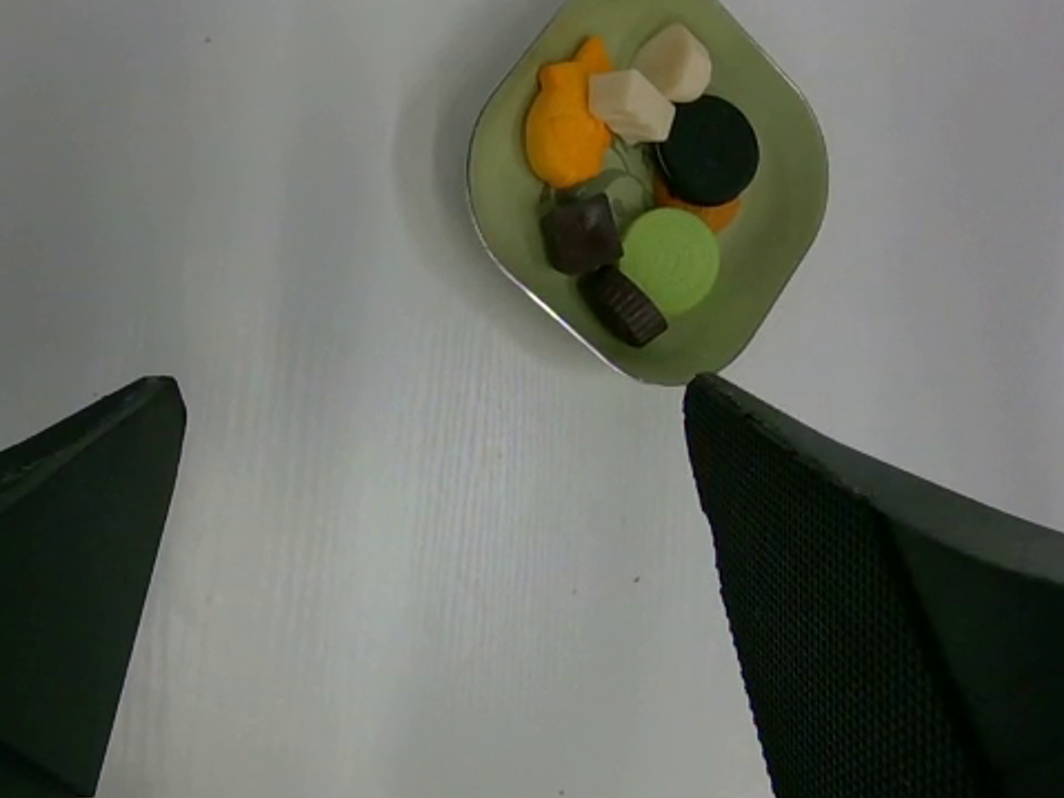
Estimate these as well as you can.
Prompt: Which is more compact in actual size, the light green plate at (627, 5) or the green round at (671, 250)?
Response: The green round

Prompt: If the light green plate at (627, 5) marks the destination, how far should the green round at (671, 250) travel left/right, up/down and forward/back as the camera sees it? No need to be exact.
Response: Left: 0.02 m, up: 0.10 m and back: 0.01 m

